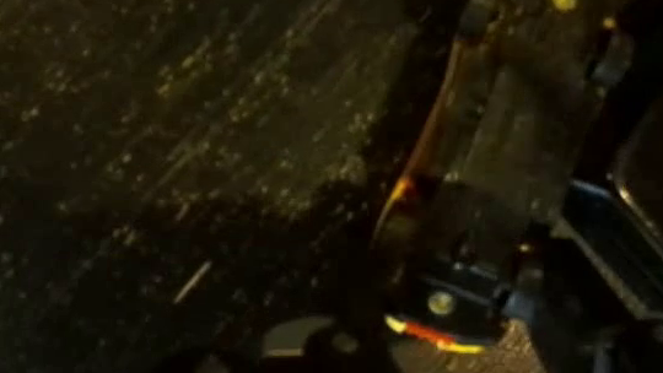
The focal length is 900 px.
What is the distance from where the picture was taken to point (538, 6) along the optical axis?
0.17m

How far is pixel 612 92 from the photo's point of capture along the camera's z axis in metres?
0.18

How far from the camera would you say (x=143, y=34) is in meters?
0.16

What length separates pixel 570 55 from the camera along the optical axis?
0.17 m

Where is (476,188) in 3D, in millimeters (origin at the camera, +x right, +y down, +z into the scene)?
(26, 0, 163)

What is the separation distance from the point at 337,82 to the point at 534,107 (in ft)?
0.12

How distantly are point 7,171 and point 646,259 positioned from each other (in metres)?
0.12

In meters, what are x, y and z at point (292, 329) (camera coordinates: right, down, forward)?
(-0.007, 0.026, 0.163)

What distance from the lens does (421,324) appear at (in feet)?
0.53

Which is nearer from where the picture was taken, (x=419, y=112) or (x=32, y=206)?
(x=32, y=206)

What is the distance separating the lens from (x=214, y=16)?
16.4cm

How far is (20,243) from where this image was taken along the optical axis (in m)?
0.16

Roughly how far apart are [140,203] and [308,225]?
3.2 cm

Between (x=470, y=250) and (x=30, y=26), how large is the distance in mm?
87

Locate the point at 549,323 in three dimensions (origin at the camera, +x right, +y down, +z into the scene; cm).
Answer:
(3.8, 2.4, 15.9)

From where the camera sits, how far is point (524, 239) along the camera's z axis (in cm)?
16.6

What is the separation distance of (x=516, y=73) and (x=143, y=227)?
0.241 ft

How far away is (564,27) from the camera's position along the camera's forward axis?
16.6 cm

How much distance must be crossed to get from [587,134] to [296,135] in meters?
0.05
